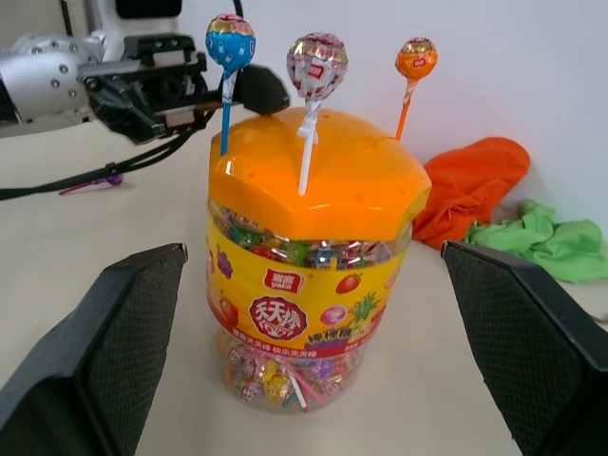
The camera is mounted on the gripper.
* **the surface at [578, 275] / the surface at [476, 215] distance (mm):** 149
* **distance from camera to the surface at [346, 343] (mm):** 254
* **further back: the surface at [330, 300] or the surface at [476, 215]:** surface at [476, 215]
